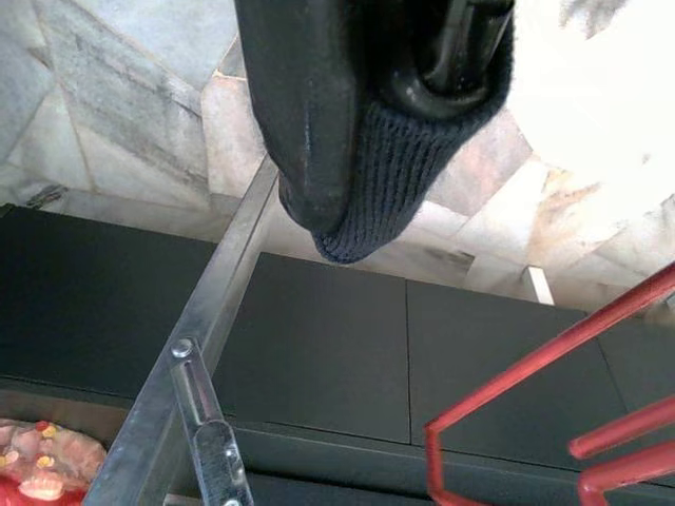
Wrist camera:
**Depth estimate for point column 179, row 65, please.**
74.7 cm

**How much further from the lens than point column 248, row 407 is point column 27, row 190?**
41.7 cm

**Which is farther from the spot the photo was taken from, point column 520, row 278 or point column 584, row 166?**
Point column 520, row 278

**Less than 190 cm from the camera: is that where point column 559, row 130 is?**
Yes

**please estimate depth for point column 590, row 96**
72.5 cm

**Taking depth into account, what's the distance between point column 248, row 407 and point column 559, row 130?**
71.1 cm

